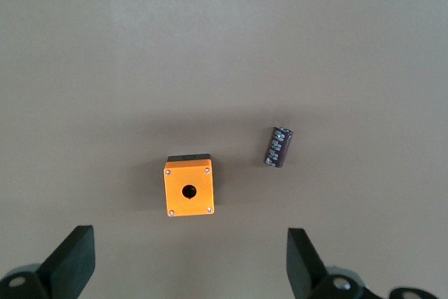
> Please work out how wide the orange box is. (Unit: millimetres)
72 millimeters
